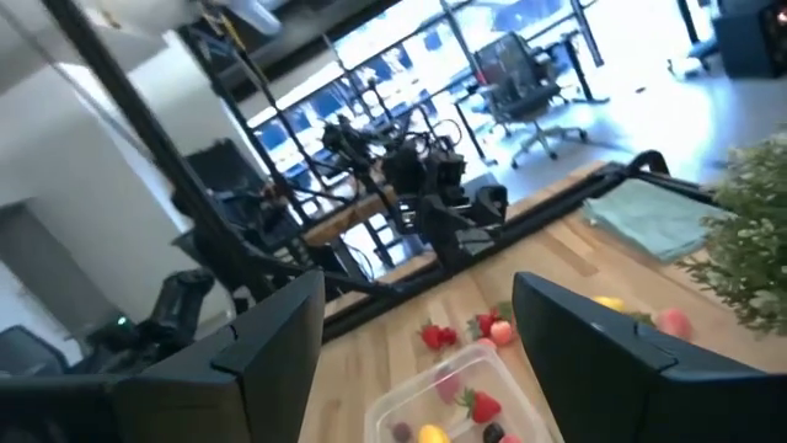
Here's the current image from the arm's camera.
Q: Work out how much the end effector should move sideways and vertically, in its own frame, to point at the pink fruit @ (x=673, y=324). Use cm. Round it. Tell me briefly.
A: The gripper should go 28 cm right and 19 cm down.
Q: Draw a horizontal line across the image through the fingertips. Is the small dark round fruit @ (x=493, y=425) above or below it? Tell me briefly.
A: The small dark round fruit @ (x=493, y=425) appears below the fingertips in the image.
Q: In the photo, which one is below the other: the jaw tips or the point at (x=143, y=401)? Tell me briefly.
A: In the photo, the point at (x=143, y=401) is below the jaw tips.
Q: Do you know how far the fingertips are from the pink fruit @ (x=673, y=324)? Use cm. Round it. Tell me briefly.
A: Distance is 43 cm.
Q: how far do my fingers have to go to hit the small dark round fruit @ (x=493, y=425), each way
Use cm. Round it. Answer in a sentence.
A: The small dark round fruit @ (x=493, y=425) is 10 cm right, 30 cm down and 23 cm forward.
